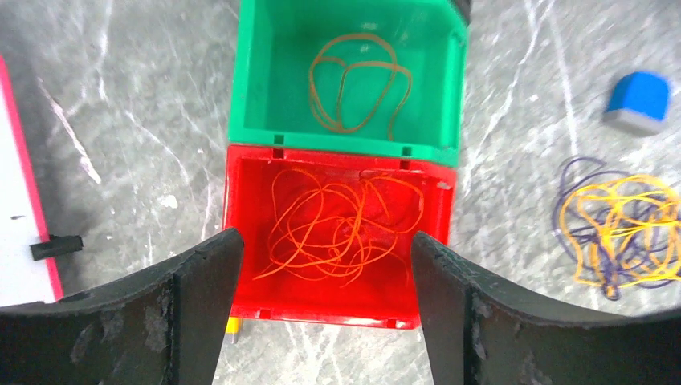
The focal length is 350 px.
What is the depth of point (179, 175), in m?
0.31
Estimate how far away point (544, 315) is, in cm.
6.1
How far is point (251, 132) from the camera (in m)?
0.24
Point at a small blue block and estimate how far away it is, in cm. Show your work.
Position in the image: (639, 99)
Edge pixels: (630, 131), (652, 73)
Apparent size = sqrt((652 - 630)**2 + (131 - 73)**2) = 62 px
Actual size ~ 5.5 cm
Distance from the camera = focal length * actual size / apparent size = 350 * 5.5 / 62 = 31.0 cm
